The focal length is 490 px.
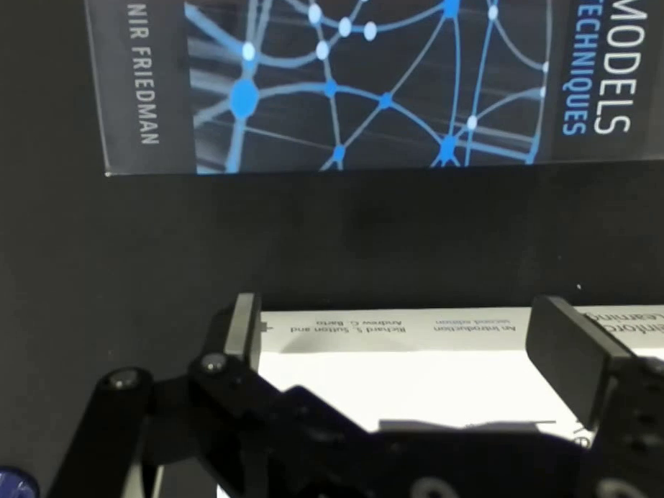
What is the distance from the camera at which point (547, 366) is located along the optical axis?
15.4cm

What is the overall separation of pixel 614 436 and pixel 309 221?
0.144 m

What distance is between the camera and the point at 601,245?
229 mm

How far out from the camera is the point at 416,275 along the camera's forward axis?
0.223 meters

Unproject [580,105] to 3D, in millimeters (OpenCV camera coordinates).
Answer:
(77, -45, 159)

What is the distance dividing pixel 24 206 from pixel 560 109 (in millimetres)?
203

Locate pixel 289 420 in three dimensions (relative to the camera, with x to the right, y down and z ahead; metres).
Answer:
(-0.008, 0.031, 0.090)

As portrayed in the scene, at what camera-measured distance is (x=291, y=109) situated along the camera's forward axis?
0.493ft

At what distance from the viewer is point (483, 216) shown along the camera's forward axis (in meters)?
0.219

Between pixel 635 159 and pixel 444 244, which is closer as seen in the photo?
pixel 635 159

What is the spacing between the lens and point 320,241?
21.4 centimetres

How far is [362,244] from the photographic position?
0.216m

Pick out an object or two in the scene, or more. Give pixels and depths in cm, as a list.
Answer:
- white book (390, 381): 19.3 cm
- thick dark book (145, 94): 14.4 cm

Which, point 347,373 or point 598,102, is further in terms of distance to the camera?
point 347,373

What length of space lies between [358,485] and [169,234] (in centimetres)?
15.6

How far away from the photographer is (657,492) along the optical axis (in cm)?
7.4

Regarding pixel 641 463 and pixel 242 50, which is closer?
pixel 641 463

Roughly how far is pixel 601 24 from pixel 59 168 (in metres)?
0.198
